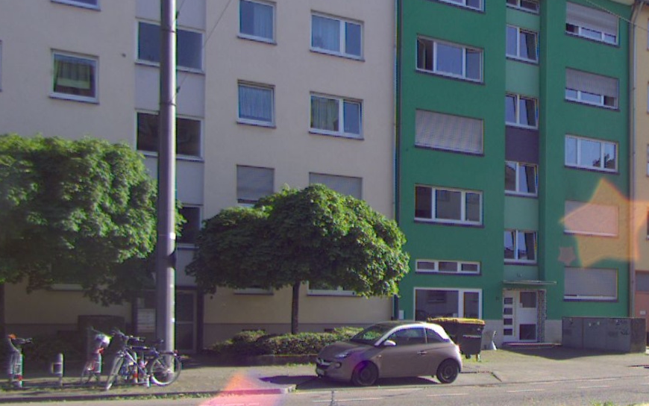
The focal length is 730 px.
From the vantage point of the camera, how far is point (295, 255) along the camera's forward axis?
2073cm

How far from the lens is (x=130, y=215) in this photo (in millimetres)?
18680

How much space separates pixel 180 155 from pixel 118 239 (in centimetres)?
774

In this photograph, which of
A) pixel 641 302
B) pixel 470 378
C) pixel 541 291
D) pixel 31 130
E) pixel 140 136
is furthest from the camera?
pixel 641 302

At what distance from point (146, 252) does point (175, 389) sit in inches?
197

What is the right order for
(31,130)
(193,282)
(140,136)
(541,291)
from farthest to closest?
(541,291)
(140,136)
(193,282)
(31,130)

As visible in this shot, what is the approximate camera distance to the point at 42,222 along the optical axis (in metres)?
17.8

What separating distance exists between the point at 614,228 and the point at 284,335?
710 inches

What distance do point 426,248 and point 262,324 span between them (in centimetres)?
693

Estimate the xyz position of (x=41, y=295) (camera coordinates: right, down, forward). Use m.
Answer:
(-8.32, 2.74, 23.80)

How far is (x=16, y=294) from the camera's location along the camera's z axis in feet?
77.4

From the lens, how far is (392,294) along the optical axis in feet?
90.9

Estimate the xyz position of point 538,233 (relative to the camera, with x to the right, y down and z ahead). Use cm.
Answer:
(910, 119, 3060)

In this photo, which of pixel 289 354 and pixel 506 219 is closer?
pixel 289 354

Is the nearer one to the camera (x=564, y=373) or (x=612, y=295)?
(x=564, y=373)

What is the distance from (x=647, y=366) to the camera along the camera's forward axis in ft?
67.7

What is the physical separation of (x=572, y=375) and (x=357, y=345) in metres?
5.98

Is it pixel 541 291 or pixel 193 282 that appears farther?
pixel 541 291

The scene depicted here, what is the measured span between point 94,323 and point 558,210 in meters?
19.6

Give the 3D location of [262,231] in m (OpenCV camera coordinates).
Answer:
(-1.68, 0.81, 21.53)

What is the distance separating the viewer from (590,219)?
31.6 m

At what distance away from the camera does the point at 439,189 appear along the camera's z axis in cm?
3348

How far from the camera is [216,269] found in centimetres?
2203
